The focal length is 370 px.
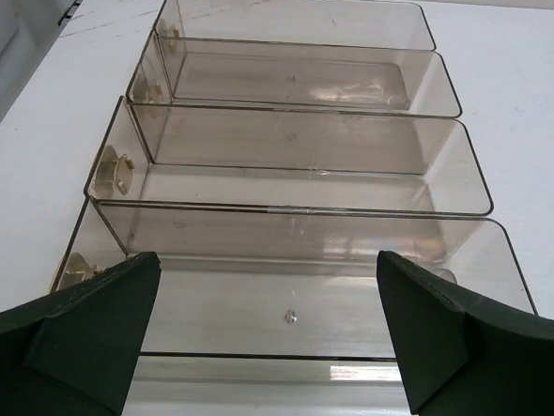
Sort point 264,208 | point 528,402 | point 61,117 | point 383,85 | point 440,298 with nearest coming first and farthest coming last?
point 528,402, point 440,298, point 264,208, point 61,117, point 383,85

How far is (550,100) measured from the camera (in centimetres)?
35.8

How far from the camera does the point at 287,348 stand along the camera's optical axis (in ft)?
0.695

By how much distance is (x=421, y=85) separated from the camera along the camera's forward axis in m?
0.317

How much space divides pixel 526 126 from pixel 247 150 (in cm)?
25.7

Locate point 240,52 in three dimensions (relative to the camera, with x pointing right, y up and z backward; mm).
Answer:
(-37, 159, -380)

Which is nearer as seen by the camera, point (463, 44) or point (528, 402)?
point (528, 402)

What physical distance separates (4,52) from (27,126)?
24.6 cm

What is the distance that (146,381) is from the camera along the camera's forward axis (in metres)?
0.199

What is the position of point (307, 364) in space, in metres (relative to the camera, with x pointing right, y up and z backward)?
(0.017, -0.090, -0.207)

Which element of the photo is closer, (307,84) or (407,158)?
(407,158)

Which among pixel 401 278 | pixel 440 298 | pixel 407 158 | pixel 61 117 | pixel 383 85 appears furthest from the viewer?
pixel 383 85

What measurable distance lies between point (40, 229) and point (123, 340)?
0.589ft

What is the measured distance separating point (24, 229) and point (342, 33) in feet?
1.103

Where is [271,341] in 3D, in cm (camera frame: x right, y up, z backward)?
(-0.3, -7.9, -21.4)

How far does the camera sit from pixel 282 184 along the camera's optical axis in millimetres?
283

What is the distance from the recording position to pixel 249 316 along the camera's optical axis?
22.2 centimetres

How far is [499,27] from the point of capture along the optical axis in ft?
1.424

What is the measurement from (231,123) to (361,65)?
18.6cm

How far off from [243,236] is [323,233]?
0.048 meters

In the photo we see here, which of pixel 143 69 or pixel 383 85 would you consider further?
pixel 383 85

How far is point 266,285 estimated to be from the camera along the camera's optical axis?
234 mm

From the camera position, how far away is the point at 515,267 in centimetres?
18.3
